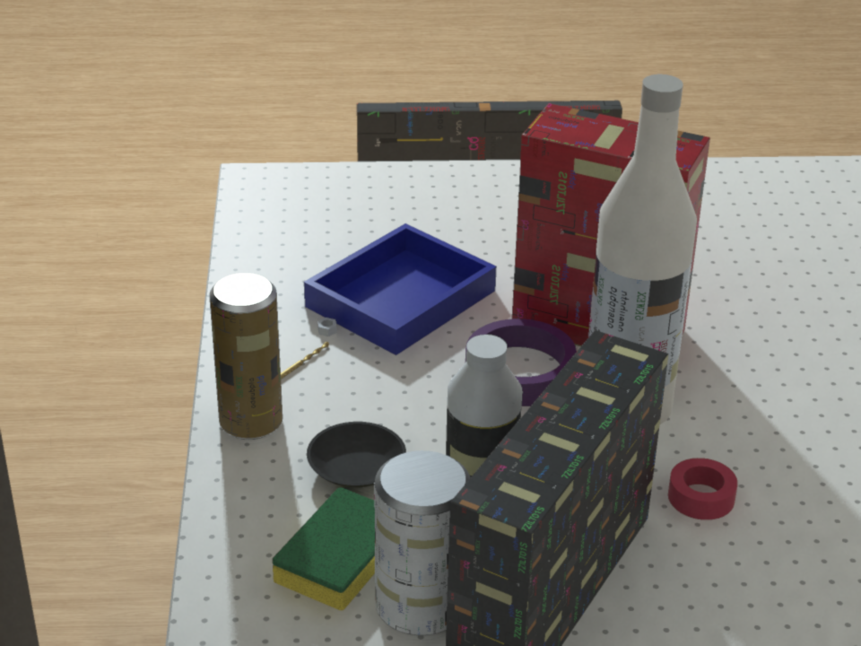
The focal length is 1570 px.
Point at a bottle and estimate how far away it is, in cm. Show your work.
Location: (481, 403)
Opposite edges: (446, 405), (520, 407)
Size in pixels = √((520 - 446)² + (407 - 405)²) = 74 px
True size ≈ 5.6 cm
Depth = focal length × true size / size in pixels = 1570 × 5.6 / 74 = 118.8 cm
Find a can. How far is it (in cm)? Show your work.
Location: (414, 539)
Opposite edges: (398, 631), (426, 451)
Size in pixels = √((426 - 398)² + (631 - 451)²) = 182 px
True size ≈ 13.2 cm
Depth = focal length × true size / size in pixels = 1570 × 13.2 / 182 = 113.9 cm
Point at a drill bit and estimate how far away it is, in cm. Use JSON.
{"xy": [301, 362], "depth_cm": 137.9}
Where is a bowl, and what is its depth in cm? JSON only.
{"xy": [352, 452], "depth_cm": 127.8}
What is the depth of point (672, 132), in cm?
118.3
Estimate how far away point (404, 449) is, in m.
1.262
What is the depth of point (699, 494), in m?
1.219
